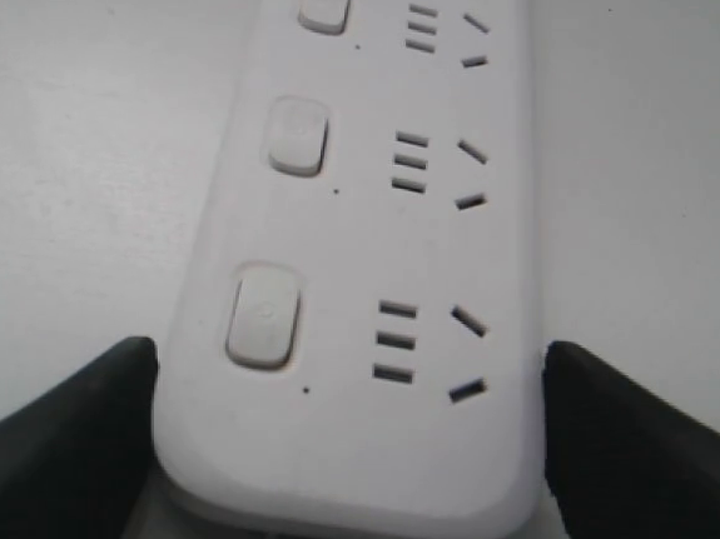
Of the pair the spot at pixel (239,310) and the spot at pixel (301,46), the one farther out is the spot at pixel (301,46).
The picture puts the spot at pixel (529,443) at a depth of 10.2 centimetres.
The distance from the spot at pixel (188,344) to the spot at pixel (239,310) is 0.9 centimetres.
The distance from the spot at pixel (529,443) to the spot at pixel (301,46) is 8.6 centimetres.
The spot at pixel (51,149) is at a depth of 13.9 centimetres.
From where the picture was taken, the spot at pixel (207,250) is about 10.3 centimetres away.
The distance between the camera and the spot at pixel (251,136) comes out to 11.3 centimetres.
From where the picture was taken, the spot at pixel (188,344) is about 9.6 centimetres away.
